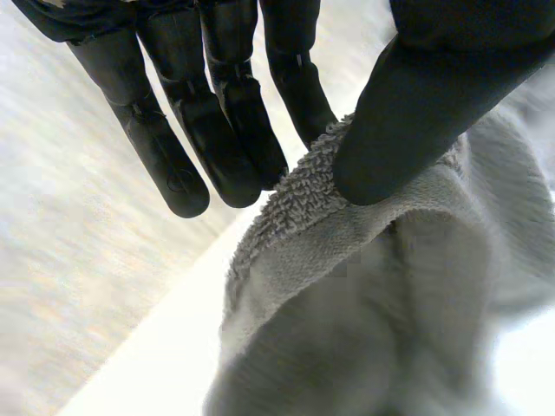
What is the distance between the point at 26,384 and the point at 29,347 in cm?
6.1

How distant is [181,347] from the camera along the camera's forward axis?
49.2cm

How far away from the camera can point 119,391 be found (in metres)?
0.525

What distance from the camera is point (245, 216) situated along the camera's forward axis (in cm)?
76.1

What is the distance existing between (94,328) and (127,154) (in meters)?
0.331

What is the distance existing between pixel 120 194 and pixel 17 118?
0.680ft

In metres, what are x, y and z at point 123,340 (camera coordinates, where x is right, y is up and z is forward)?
(-0.293, -0.245, 0.639)

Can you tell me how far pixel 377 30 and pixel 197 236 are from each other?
2.516 ft

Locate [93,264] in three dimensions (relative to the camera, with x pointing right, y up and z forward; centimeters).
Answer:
(-34.1, -9.9, 62.2)

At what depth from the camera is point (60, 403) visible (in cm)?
59.0

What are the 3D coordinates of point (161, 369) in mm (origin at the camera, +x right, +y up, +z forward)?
(-167, -227, 484)

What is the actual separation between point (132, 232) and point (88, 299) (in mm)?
142

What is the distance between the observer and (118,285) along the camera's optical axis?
640 millimetres

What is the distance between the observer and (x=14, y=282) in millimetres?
569

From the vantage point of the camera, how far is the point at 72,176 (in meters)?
0.613

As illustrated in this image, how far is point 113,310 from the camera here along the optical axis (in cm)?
63.4

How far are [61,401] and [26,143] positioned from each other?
456 mm

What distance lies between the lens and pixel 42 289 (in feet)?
1.921

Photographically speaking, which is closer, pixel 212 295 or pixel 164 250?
pixel 212 295
